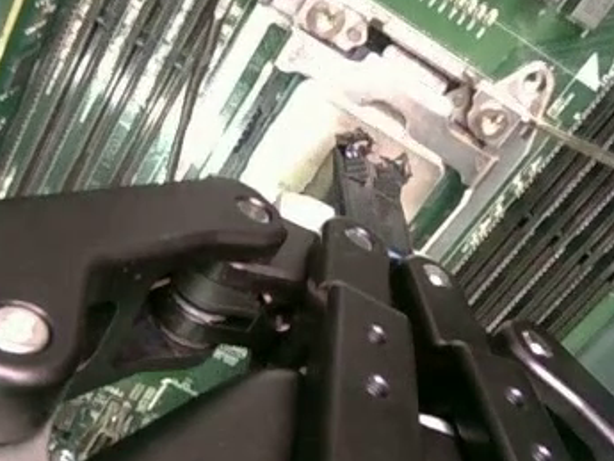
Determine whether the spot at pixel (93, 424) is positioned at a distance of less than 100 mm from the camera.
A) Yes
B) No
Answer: B
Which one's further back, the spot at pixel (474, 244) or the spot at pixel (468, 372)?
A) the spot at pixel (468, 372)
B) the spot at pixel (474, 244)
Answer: B
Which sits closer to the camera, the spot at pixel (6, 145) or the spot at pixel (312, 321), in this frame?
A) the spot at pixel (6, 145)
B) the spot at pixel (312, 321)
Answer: B
